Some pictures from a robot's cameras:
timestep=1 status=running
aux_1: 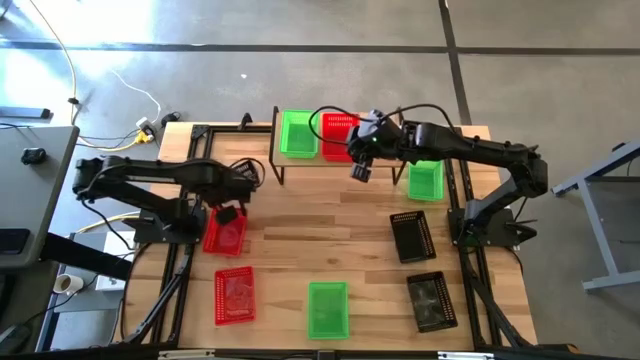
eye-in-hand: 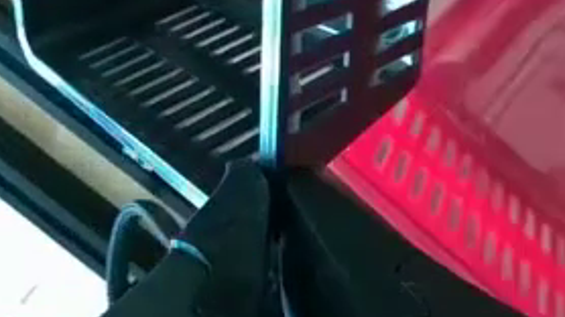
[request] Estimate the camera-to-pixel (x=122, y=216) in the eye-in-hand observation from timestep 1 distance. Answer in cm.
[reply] 28.4 cm
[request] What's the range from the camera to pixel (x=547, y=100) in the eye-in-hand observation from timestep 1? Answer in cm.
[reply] 22.3 cm
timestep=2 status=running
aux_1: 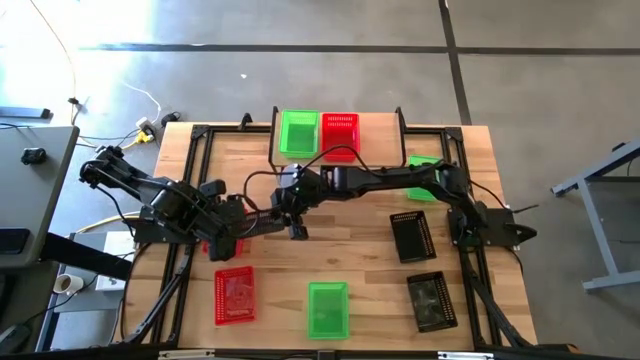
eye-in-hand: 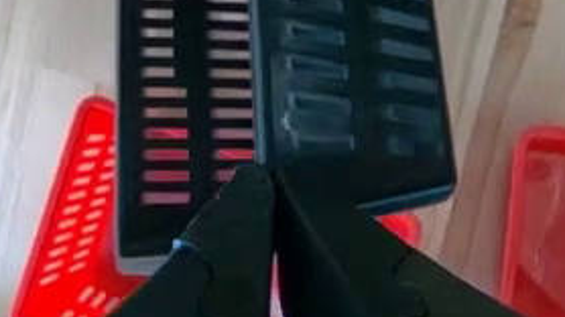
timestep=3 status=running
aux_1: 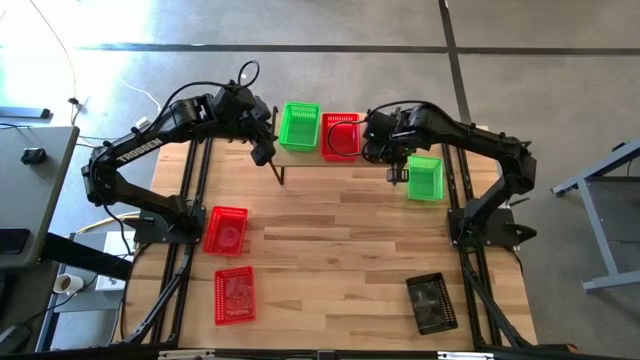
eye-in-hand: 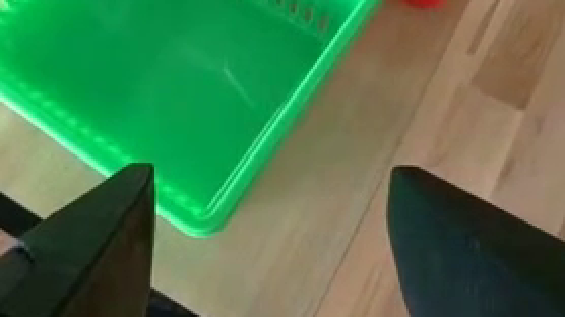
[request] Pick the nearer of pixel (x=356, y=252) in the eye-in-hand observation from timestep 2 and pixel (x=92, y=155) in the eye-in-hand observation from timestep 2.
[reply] pixel (x=356, y=252) in the eye-in-hand observation from timestep 2
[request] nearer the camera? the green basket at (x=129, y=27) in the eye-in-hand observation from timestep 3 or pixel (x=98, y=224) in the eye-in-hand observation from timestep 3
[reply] pixel (x=98, y=224) in the eye-in-hand observation from timestep 3
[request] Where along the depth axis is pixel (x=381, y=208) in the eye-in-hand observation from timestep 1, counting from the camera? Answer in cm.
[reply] 18.8 cm
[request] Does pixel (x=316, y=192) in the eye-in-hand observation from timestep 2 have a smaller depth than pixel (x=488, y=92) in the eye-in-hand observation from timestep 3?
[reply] yes
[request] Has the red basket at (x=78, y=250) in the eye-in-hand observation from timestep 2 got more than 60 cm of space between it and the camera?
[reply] no
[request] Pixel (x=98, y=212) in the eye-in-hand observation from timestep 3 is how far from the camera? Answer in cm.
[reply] 8.4 cm
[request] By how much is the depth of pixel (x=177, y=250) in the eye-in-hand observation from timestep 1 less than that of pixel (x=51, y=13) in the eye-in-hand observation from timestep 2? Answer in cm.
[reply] 25.6 cm
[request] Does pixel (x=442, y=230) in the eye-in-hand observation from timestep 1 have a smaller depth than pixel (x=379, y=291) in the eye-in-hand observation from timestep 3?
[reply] yes
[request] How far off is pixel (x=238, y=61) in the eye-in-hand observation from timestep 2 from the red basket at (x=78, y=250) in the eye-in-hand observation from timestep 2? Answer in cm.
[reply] 15.4 cm
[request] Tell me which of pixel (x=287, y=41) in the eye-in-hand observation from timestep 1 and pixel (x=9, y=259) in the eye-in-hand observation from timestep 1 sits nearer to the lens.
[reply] pixel (x=287, y=41) in the eye-in-hand observation from timestep 1
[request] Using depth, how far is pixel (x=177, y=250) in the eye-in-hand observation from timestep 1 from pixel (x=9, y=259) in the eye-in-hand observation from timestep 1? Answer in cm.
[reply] 28.6 cm
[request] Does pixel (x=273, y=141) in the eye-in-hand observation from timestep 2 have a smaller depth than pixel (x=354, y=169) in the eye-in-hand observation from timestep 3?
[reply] yes
